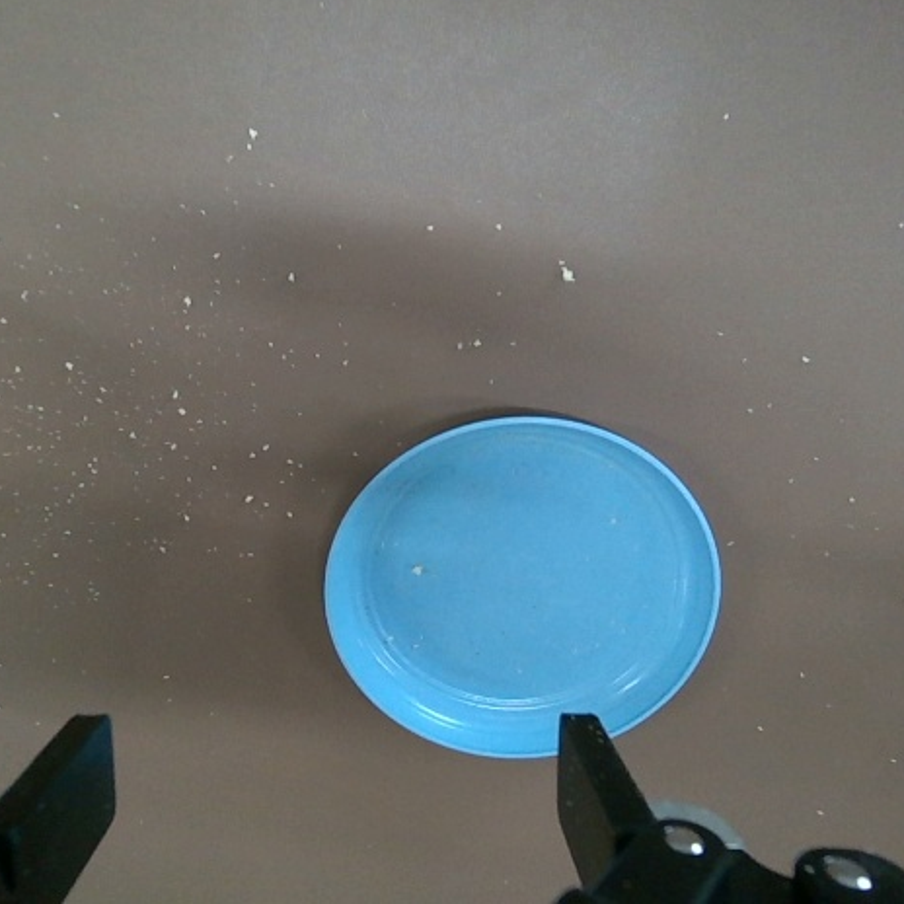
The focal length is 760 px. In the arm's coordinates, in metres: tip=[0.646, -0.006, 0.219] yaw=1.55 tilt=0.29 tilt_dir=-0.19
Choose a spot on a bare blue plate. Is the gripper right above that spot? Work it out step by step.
Bare blue plate: at (523, 587)
Going straight down, the gripper lands at: (388, 402)
Error right in the picture ≈ 0.070 m
Error up in the picture ≈ -0.101 m
Picture right, in the arm's axes = (cos(yaw), sin(yaw)) = (cos(1.55), sin(1.55)) = (0.021, 1.000)
Picture up, in the arm's axes = (-sin(yaw), cos(yaw)) = (-1.000, 0.021)
Move = error right * picture right + error up * picture up = 0.070 * (0.021, 1.000) + (-0.101) * (-1.000, 0.021) = (0.102, 0.068) m
Goal = tip + move = (0.646, -0.006) + (0.102, 0.068) = (0.748, 0.062) m
Distance to move = sqrt(0.102^2 + 0.068^2) = 0.123 m
Lined up (within 0.02 m)? 0.123 >= 0.02, so no
